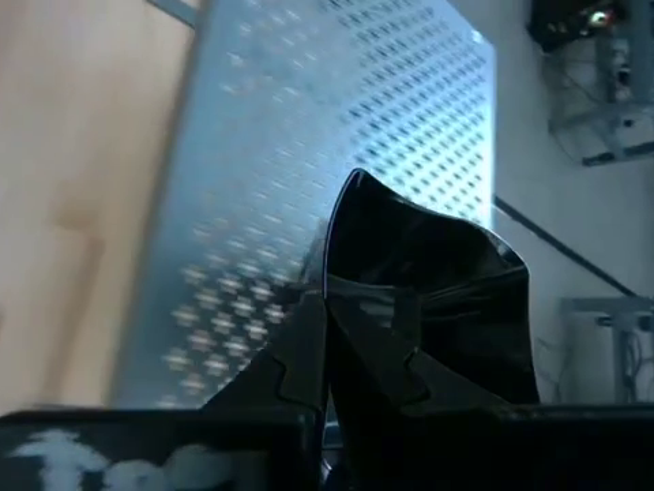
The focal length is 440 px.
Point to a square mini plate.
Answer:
[431, 293]

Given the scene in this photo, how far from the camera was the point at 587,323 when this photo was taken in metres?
2.696

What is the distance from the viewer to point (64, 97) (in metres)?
0.278

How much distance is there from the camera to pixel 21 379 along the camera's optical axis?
0.805 feet

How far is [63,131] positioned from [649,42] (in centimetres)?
311.8

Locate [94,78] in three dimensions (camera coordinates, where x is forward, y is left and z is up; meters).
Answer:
(0.292, 0.161, 0.116)

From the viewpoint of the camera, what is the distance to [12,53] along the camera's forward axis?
0.260 metres

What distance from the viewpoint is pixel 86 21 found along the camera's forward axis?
0.293 m

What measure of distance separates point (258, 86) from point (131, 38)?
0.600 ft

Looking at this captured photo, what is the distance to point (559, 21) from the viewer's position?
8.837 feet

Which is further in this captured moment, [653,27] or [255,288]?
[653,27]

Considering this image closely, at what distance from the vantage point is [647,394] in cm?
236.4

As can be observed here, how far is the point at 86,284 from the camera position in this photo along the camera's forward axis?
0.276m

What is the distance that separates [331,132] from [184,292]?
11.0cm

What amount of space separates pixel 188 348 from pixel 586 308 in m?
2.827

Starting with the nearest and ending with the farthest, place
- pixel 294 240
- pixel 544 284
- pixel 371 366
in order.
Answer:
1. pixel 371 366
2. pixel 294 240
3. pixel 544 284

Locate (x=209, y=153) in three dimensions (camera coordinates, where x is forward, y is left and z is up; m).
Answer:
(0.175, 0.047, 0.037)

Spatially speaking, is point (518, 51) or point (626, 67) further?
point (626, 67)
